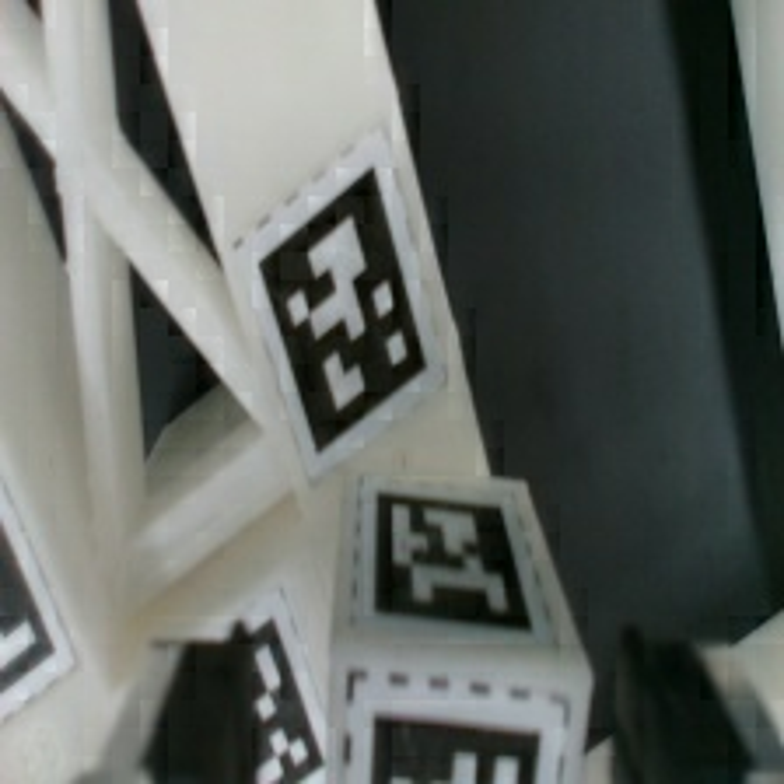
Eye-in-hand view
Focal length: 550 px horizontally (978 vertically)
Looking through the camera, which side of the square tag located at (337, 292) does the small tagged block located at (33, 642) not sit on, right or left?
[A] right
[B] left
A
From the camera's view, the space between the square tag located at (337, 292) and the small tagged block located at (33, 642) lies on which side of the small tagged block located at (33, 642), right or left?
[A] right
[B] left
A
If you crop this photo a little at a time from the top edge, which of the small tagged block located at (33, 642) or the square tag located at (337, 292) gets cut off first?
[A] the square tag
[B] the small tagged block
A
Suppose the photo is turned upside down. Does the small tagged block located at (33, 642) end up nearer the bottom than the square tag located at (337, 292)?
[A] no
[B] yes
A
